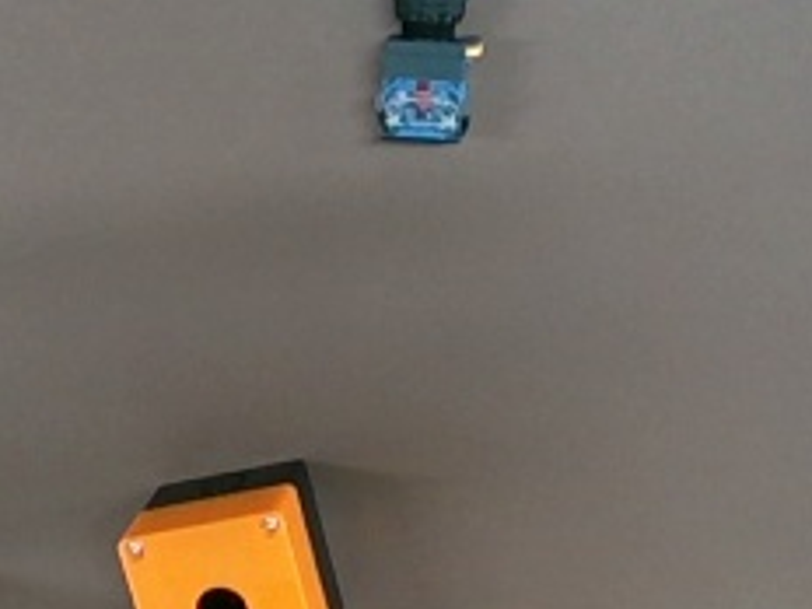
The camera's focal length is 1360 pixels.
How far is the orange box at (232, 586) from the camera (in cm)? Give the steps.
Real size ~ 8.1 cm
Opposite edges: (137, 606), (329, 566)
Apparent size = sqrt((329 - 137)**2 + (606 - 566)**2) = 196 px
Depth = focal length * real size / apparent size = 1360 * 8.1 / 196 = 56.2 cm
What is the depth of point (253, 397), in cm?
59.9
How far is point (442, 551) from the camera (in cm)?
60.8
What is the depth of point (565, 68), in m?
0.549
